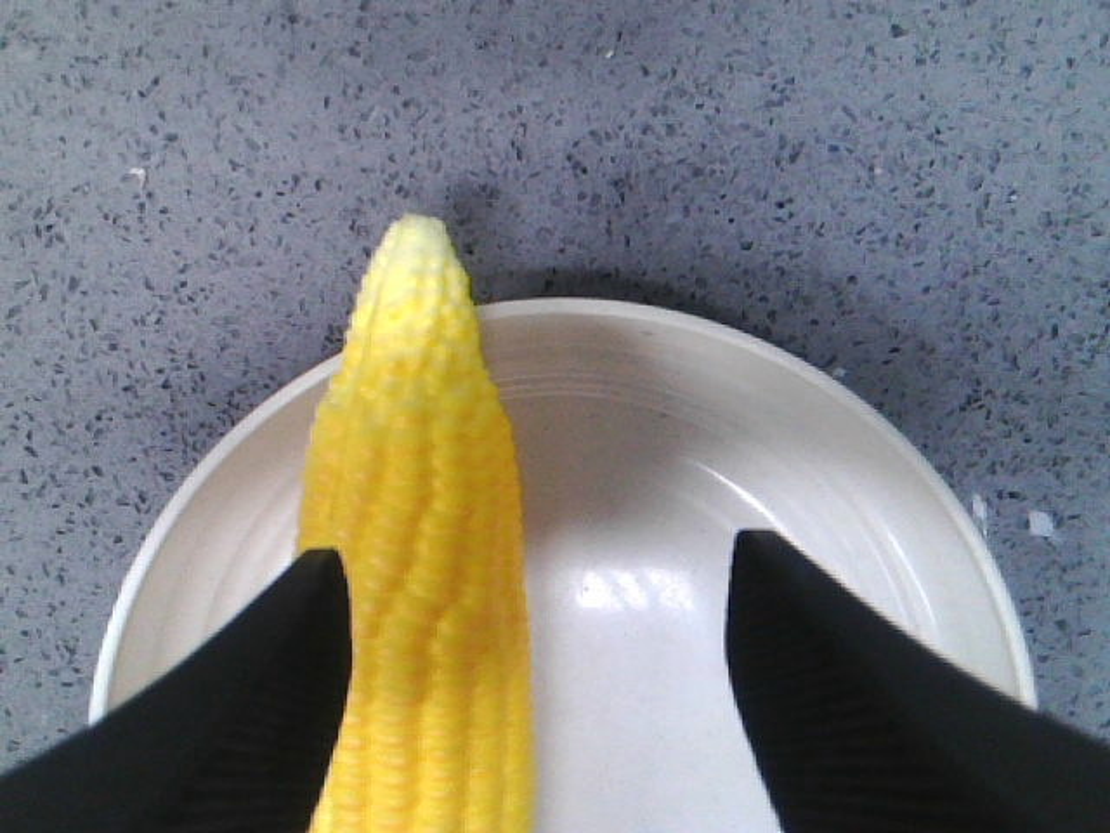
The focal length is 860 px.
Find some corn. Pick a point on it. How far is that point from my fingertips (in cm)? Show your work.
Where the fingertips would meet: pixel (536, 595), depth ≈ 12.0 cm
Corn: pixel (410, 472), depth ≈ 15.1 cm
Forward = object depth - fingertip depth = 15.1 - 12.0 = 3.1 cm
Right of the fingertips ≈ -2.2 cm
Down from the fingertips ≈ -1.4 cm
Total distance = sqrt(forward^2 + right^2 + down^2) = sqrt(3.1^2 + (-2.2)^2 + (-1.4)^2) = 4.1 cm
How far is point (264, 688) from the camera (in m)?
0.085
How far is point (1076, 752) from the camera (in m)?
0.068
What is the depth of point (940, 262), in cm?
20.5
